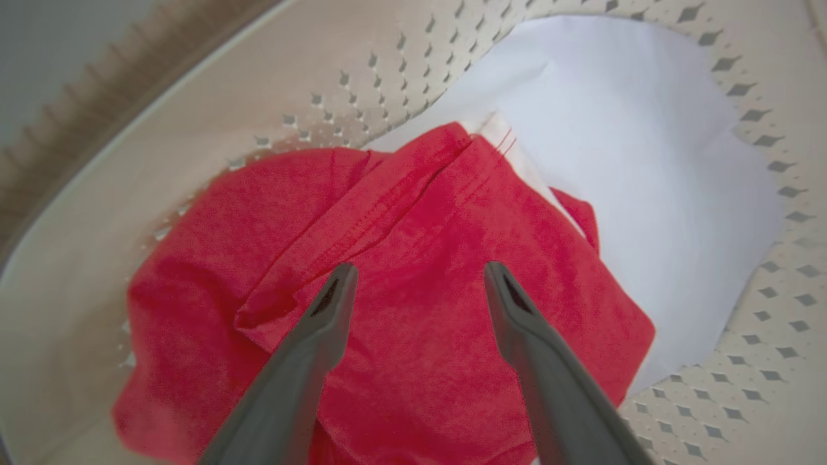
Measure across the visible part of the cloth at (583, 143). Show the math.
Physical size ≈ 17.9 cm
Edges: (487, 53), (741, 291)
Size in pixels = √((741 − 487)² + (291 − 53)²) = 348 px
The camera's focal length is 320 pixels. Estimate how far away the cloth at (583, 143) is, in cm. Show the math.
Depth = focal length × physical size / size in pixels = 320 × 17.9 / 348 = 16.5 cm
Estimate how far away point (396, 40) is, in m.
0.131
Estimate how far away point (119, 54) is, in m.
0.076
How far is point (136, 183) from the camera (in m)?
0.105
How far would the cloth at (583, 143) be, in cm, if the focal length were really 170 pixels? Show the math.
Depth = focal length × physical size / size in pixels = 170 × 17.9 / 348 = 8.7 cm
